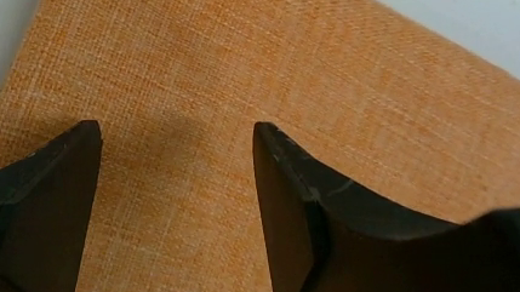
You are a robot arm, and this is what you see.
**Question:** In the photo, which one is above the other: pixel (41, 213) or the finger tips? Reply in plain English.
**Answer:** In the photo, the finger tips are above pixel (41, 213).

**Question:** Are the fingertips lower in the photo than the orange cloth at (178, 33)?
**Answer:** Yes.

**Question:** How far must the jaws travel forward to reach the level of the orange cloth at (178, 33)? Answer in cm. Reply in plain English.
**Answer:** 3.9 centimetres more.

